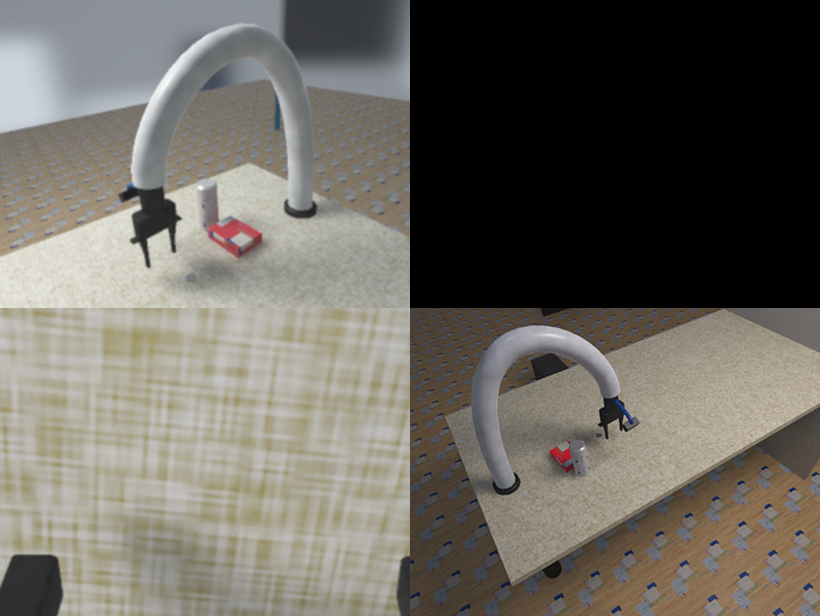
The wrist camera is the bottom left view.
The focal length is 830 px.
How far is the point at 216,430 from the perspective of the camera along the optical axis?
16.7 cm

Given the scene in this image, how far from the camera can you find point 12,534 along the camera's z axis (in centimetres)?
18.5

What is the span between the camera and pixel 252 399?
0.534 ft

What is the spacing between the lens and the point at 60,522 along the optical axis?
18.2 cm

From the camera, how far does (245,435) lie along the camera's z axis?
16.8 cm

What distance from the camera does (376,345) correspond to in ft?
0.508

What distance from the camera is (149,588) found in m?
0.192
